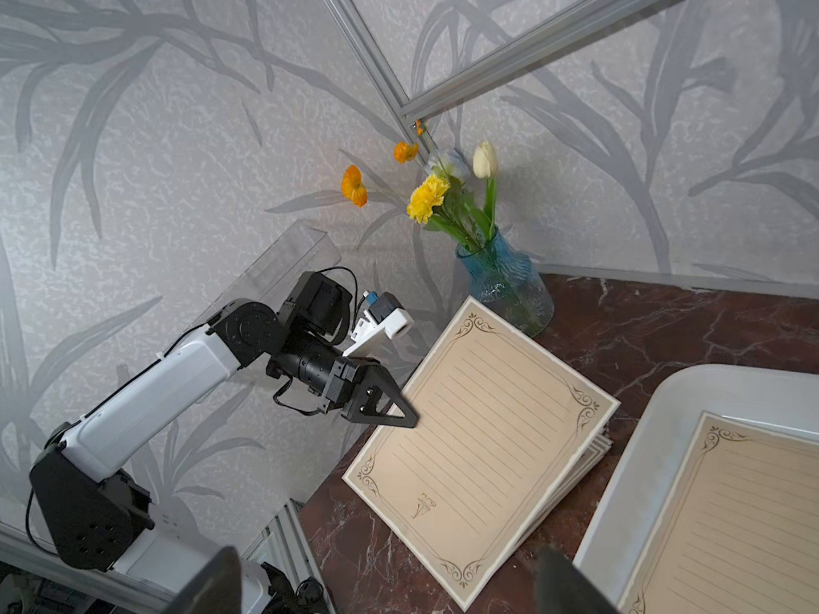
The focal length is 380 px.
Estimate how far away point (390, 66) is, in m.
0.73
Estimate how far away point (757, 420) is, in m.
0.42
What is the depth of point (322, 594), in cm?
64.4
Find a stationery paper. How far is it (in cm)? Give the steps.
Pixel: (463, 479)
Opposite edges: (409, 547), (551, 354)
Size in pixels = sqrt((551 - 409)**2 + (547 - 354)**2) = 240 px
Physical size ~ 29.1 cm
Depth = focal length * physical size / size in pixels = 380 * 29.1 / 240 = 46.1 cm
